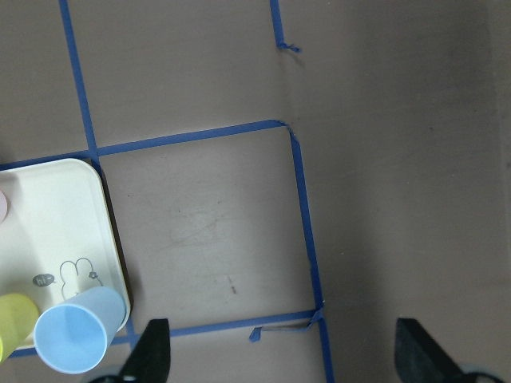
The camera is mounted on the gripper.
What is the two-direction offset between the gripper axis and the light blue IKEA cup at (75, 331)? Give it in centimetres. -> 22.9 left, 13.6 down
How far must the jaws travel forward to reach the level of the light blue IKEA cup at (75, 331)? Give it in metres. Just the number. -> 0.259
